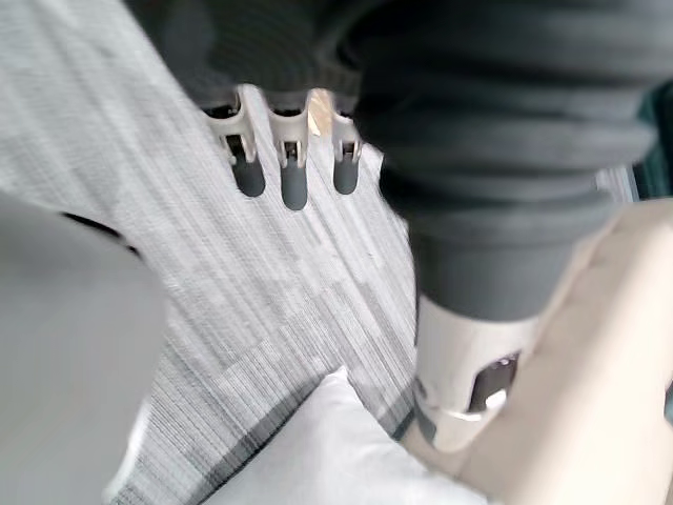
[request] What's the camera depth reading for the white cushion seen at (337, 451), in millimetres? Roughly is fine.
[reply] 556mm
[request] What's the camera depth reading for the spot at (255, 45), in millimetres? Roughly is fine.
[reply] 71mm
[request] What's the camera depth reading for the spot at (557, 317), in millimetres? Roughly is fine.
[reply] 857mm
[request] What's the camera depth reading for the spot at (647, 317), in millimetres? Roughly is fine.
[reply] 779mm
